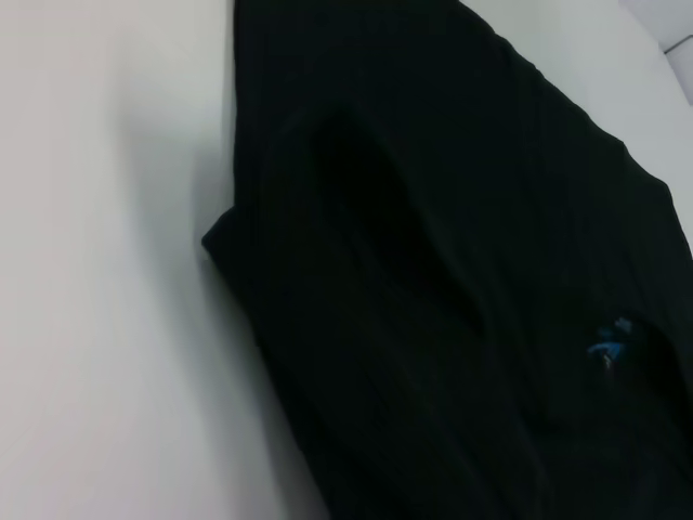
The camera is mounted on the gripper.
which one closer to camera, pixel (x=227, y=334) or pixel (x=626, y=78)? pixel (x=227, y=334)
What depth does the camera see pixel (x=311, y=69) at? No need to be exact. approximately 311 mm
Who's farther from the camera here, pixel (x=43, y=380) or pixel (x=106, y=74)? pixel (x=106, y=74)
For this image, determine the depth of pixel (x=266, y=25). No need to be exact. approximately 301 mm
So how far away from us is pixel (x=613, y=99) in this picture? No need to be exact. approximately 696 mm
Estimate the distance that separates pixel (x=266, y=25) and pixel (x=626, y=78). No need to be exact. approximately 620 mm
